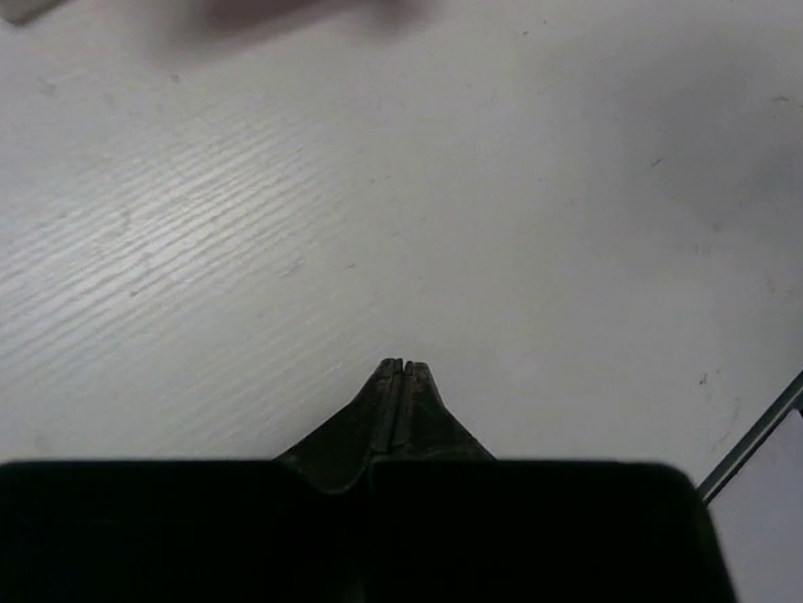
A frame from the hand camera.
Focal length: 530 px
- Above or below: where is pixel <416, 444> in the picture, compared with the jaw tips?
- below
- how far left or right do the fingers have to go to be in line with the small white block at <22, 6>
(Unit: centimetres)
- 13.0cm left
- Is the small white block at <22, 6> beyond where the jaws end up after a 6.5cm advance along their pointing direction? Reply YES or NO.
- YES
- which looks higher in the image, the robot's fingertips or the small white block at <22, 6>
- the small white block at <22, 6>
